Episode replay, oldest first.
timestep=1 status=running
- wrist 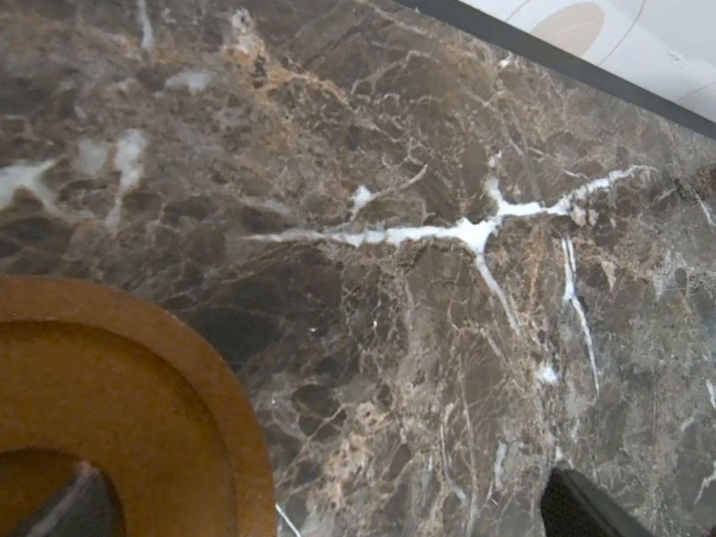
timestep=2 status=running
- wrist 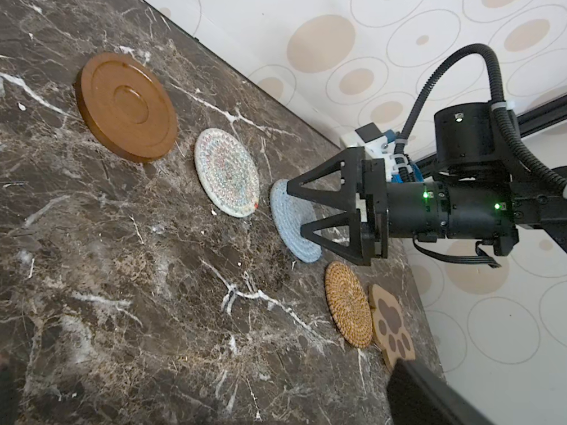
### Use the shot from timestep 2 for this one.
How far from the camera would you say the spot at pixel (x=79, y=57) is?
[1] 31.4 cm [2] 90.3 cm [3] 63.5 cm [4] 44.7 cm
1

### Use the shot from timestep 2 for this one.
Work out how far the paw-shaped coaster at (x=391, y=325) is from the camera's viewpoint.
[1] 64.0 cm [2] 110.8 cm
1

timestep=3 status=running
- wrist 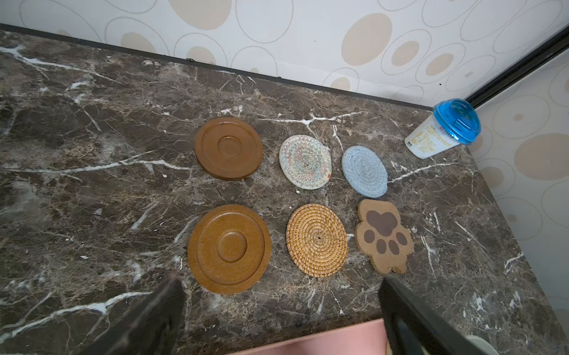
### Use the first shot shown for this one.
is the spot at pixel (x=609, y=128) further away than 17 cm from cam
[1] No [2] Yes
2

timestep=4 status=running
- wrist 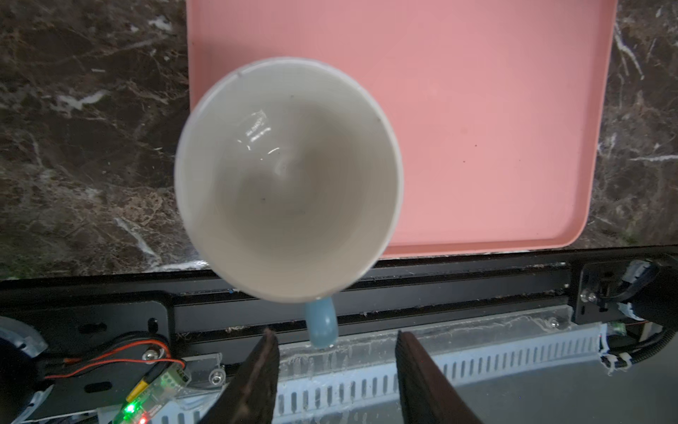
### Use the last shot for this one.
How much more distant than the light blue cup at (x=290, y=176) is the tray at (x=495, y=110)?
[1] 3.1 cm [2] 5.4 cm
2

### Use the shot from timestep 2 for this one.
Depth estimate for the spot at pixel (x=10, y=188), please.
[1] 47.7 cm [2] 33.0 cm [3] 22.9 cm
3

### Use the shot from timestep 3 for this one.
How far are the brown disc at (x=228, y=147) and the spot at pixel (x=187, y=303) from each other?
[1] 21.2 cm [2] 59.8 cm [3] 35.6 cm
1

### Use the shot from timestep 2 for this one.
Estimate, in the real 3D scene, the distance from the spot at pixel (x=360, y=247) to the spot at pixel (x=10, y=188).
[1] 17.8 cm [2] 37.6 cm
2

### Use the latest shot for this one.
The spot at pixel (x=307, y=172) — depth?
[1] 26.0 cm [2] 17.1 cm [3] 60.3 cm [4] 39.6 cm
2

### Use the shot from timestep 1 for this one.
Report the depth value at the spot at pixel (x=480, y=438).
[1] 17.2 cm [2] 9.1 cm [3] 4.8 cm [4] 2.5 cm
1

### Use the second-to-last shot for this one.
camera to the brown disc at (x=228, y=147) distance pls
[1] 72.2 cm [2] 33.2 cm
2

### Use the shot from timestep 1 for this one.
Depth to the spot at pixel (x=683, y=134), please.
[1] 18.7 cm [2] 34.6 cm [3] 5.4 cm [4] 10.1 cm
2

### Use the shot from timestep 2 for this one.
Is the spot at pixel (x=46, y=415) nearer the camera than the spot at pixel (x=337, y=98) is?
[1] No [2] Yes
2

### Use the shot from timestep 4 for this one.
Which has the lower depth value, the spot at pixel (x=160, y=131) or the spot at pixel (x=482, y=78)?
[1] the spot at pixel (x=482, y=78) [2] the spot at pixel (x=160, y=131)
2

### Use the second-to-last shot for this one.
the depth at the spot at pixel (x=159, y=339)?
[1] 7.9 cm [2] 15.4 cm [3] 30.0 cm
1

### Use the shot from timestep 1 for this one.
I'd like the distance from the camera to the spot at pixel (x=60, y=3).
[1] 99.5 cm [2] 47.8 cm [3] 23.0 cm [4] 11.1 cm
4

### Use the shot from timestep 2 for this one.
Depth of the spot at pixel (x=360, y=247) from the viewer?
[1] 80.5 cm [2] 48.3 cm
2

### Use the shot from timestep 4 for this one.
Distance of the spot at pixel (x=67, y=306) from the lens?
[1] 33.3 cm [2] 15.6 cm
2

